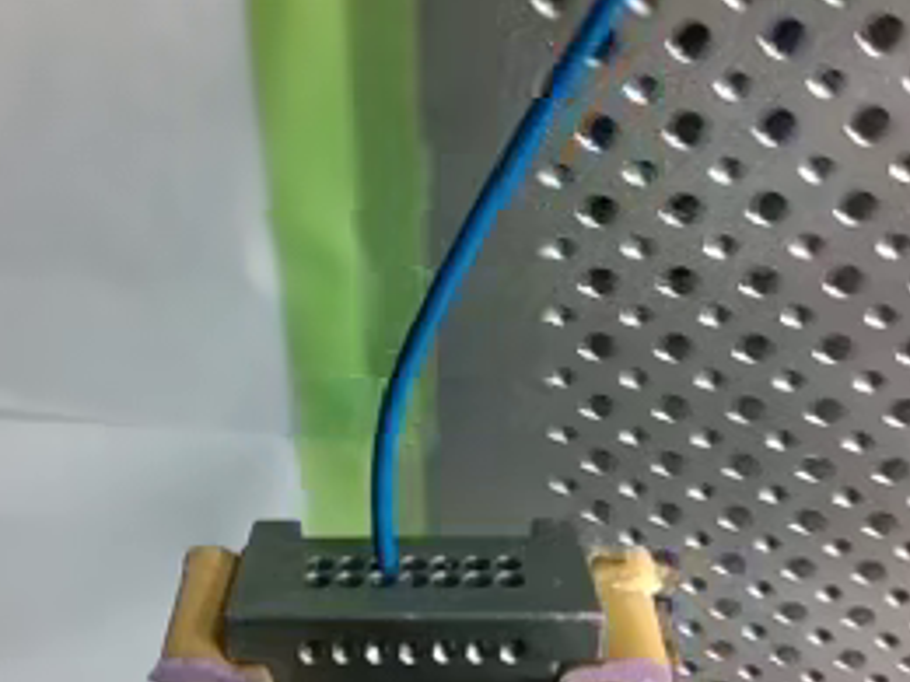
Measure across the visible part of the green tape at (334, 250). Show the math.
True size ≈ 4.1 cm
Edge pixels: (283, 265), (426, 258)
Size in pixels = √((426 - 283)² + (265 - 258)²) = 143 px
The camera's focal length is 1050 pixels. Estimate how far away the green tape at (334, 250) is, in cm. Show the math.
Distance from the camera = focal length · true size / size in pixels = 1050 · 4.1 / 143 = 30.1 cm
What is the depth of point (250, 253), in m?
0.296
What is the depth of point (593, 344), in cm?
29.9
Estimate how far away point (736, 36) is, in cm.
23.9
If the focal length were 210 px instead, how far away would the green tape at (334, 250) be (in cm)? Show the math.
Distance from the camera = focal length · true size / size in pixels = 210 · 4.1 / 143 = 6.0 cm
